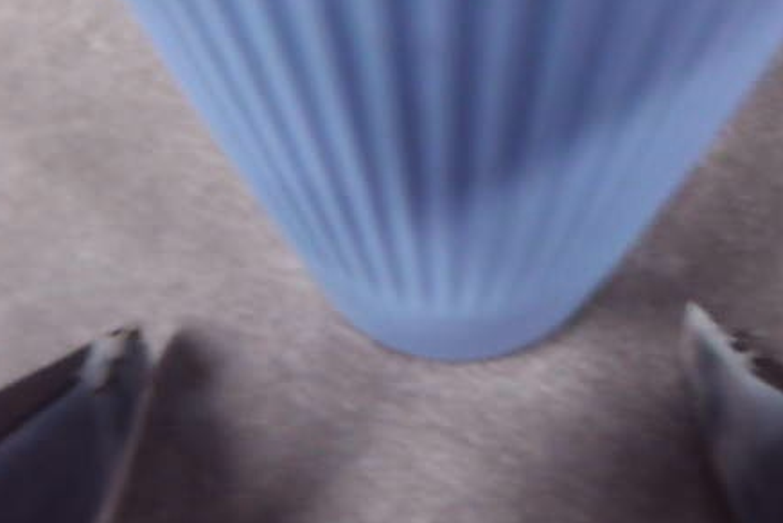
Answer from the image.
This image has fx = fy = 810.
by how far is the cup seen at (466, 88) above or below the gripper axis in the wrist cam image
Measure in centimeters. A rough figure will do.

6 centimeters up

